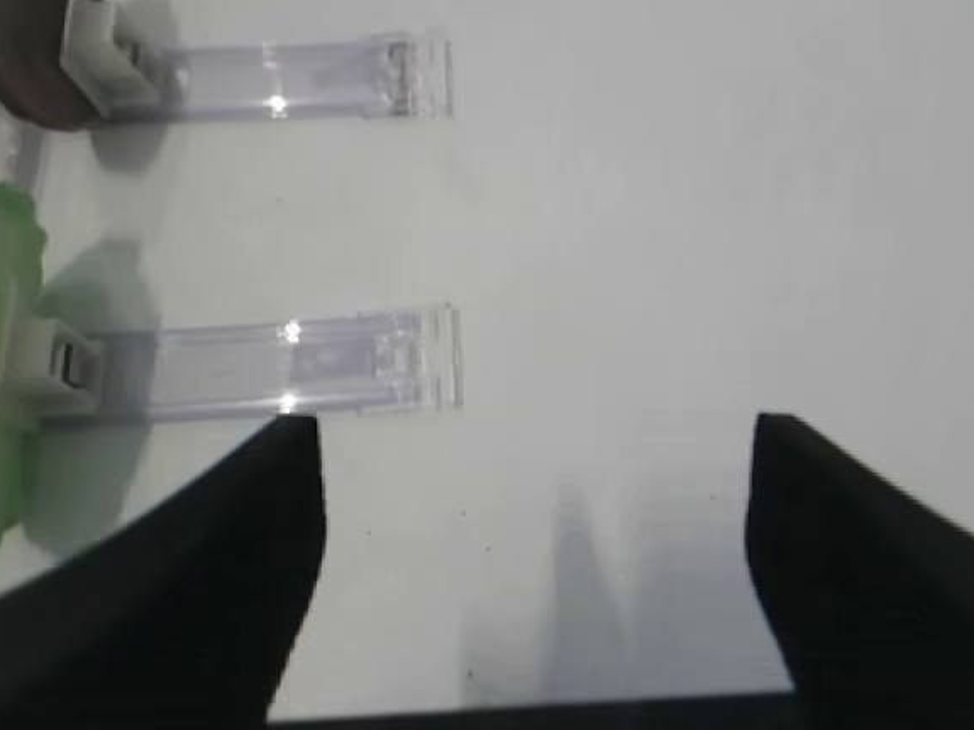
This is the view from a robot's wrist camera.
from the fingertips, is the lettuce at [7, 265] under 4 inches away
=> no
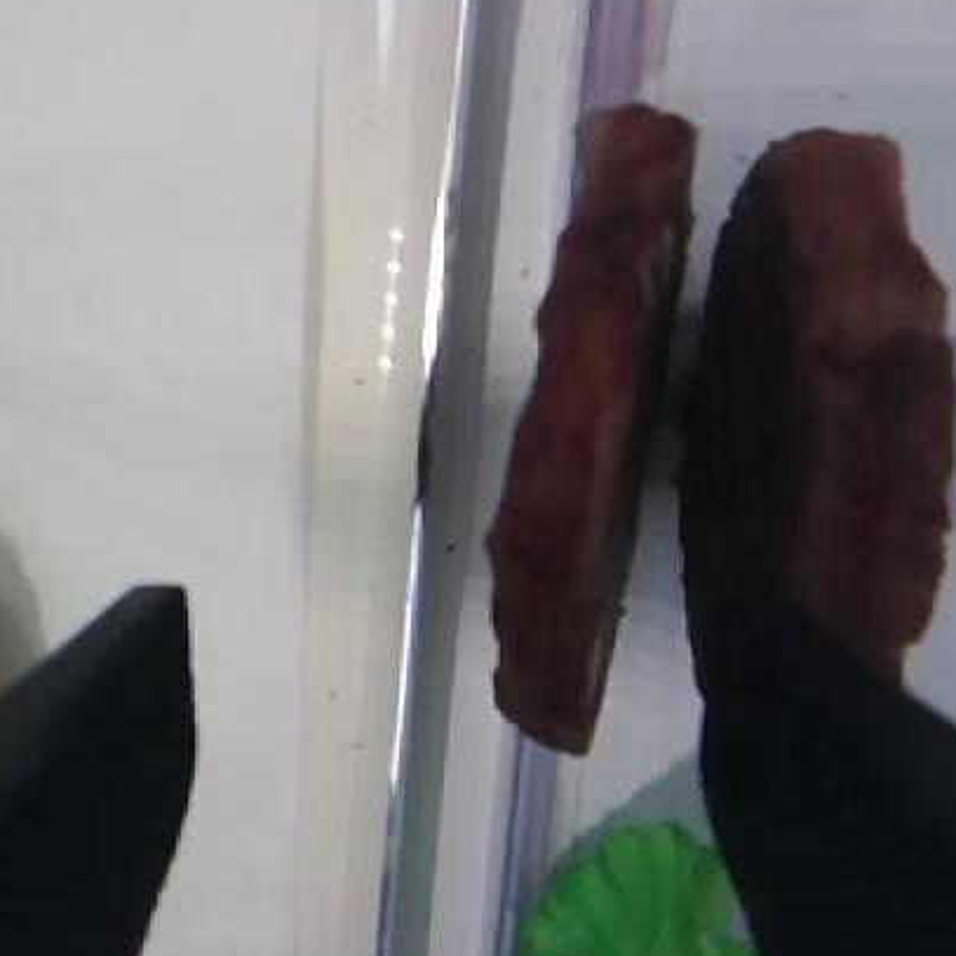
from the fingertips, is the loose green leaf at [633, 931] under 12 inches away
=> yes
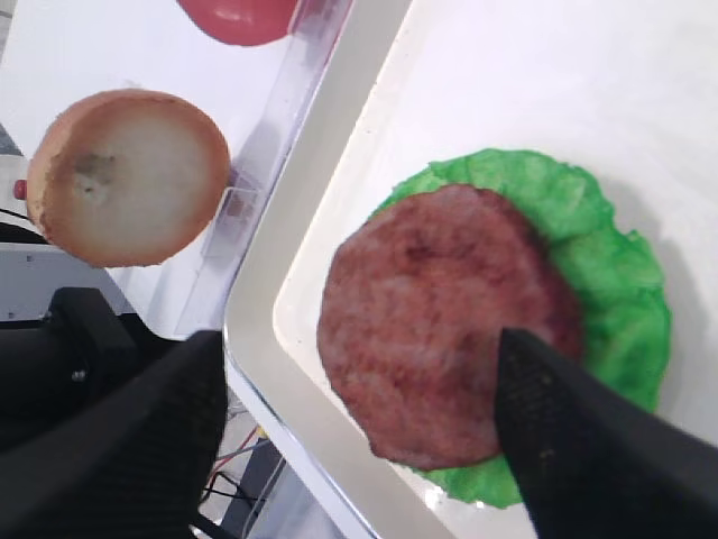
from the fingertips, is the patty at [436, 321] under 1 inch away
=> no
